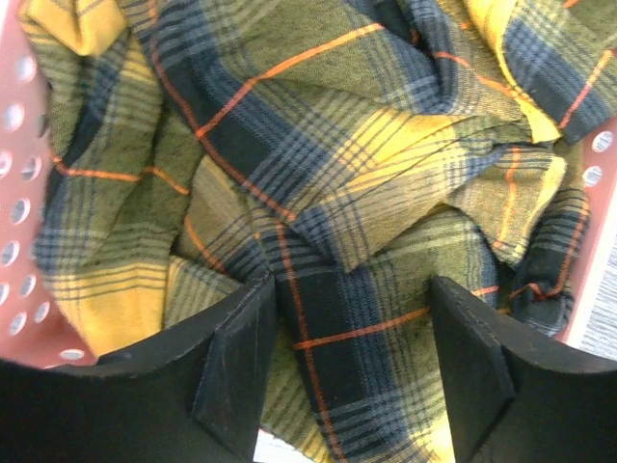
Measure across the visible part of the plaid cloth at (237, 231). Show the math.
Real size ≈ 20.1 cm
Edge pixels: (40, 231), (583, 231)
Apparent size = 583 - 40 = 543 px
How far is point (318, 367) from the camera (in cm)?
13.2
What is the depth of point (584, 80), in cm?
15.1
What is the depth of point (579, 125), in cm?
15.5
